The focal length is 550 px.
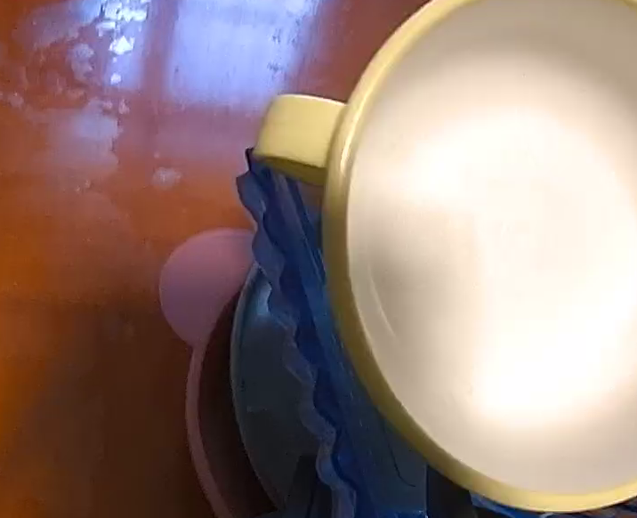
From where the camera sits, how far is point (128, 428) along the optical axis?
171 millimetres

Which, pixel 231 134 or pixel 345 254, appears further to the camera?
pixel 231 134

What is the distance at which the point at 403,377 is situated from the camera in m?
0.095

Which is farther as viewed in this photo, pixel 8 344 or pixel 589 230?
pixel 8 344

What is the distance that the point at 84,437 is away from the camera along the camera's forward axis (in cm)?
16.5

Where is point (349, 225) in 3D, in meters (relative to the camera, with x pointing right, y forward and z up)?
(0.005, 0.089, 0.005)

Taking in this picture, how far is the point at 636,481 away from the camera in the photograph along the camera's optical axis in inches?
3.72

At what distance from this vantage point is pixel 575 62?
0.368 ft

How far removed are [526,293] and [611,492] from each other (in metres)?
0.049

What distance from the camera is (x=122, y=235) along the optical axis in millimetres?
211

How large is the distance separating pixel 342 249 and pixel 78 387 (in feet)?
0.427

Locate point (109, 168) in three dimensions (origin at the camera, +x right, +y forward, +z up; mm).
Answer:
(-92, 228, 41)

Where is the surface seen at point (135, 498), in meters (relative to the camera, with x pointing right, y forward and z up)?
(-0.062, 0.159, -0.075)

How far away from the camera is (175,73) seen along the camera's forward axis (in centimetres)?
27.3

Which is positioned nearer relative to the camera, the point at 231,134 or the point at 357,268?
the point at 357,268

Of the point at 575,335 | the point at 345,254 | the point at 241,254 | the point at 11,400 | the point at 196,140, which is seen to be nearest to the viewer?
the point at 345,254

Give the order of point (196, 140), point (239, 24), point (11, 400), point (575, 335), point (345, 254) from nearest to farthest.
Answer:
point (345, 254) → point (575, 335) → point (11, 400) → point (196, 140) → point (239, 24)

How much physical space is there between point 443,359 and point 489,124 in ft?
0.174

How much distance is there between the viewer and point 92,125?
0.238m

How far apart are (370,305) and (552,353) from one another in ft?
0.178

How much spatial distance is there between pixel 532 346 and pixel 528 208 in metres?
0.032

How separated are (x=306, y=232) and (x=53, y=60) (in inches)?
8.81

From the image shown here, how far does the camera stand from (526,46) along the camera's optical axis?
0.108m
